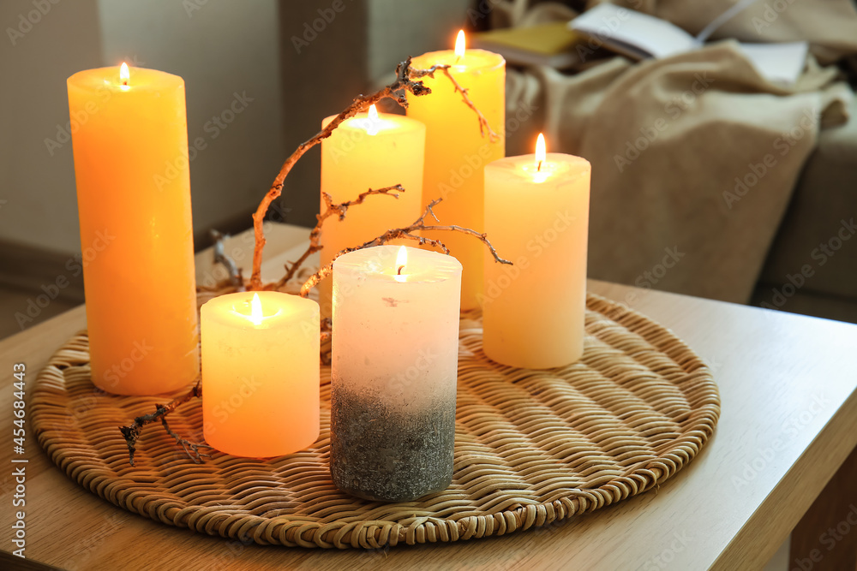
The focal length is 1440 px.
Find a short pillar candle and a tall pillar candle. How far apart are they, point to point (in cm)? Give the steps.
Short pillar candle: pixel (393, 372), depth ≈ 74.3 cm
Tall pillar candle: pixel (134, 228), depth ≈ 84.3 cm
Difference across the image ≈ 17.2 cm
Depth difference = 84.3 - 74.3 = 10.0 cm
Total distance = √(difference across the image² + depth difference²) = √(17.2² + 10.0²) = 19.9 cm
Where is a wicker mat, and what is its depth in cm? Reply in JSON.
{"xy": [498, 443], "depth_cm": 83.0}
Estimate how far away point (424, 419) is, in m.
0.75
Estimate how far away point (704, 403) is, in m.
0.87
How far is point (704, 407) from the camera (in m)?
0.86
